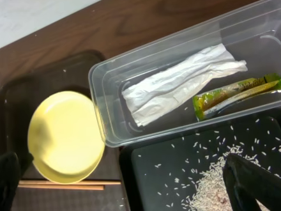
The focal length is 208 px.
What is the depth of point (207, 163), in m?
0.343
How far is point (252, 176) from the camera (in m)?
0.075
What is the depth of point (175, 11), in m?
0.406
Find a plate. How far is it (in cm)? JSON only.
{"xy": [66, 137], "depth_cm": 44.0}
